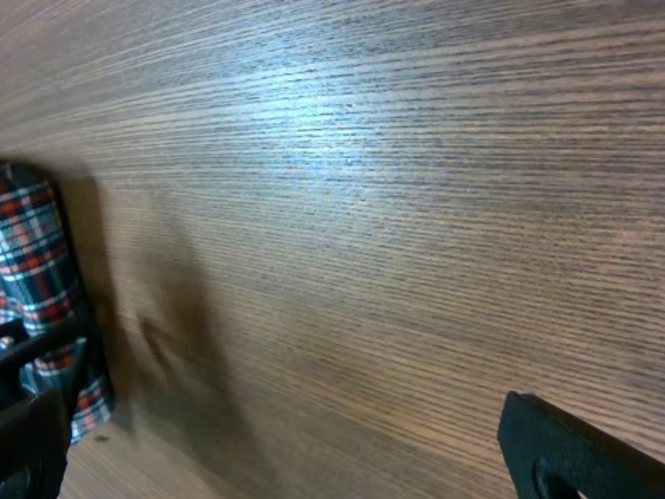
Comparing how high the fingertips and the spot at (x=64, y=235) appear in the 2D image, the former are lower.
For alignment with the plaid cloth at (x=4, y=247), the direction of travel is left.
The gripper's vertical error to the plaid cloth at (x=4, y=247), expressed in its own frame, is 4.6 cm down.
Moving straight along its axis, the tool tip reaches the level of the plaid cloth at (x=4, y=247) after 18.5 cm.
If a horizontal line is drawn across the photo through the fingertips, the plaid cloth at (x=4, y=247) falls above it.
